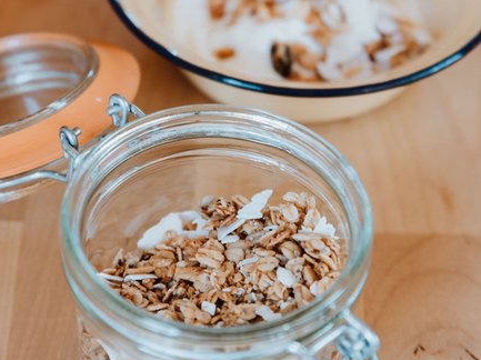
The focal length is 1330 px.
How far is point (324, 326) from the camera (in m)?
0.39
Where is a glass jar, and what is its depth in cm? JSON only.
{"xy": [198, 359], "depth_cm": 38.4}
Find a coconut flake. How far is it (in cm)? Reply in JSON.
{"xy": [172, 227], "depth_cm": 45.6}
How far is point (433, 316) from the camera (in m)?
0.48
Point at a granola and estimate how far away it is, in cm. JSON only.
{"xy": [292, 3], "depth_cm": 53.7}
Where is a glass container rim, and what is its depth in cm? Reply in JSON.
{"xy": [200, 333], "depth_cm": 38.2}
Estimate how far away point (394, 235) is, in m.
0.50
